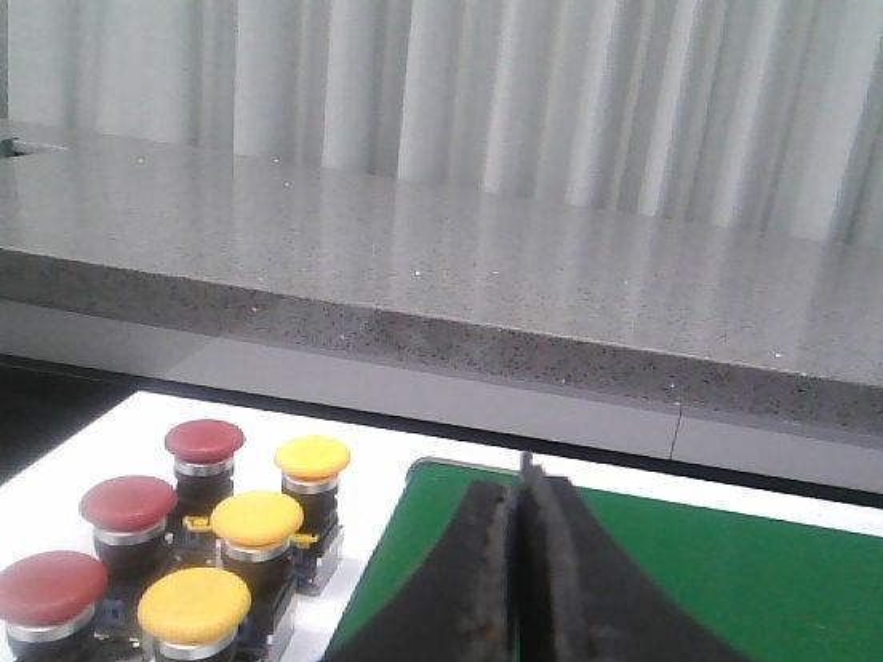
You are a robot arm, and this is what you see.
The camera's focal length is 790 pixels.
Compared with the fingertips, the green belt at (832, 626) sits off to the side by 0.137 meters right.
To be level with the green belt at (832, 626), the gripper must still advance 0.173 meters.
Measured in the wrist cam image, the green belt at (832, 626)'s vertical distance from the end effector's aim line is 0.153 meters down.
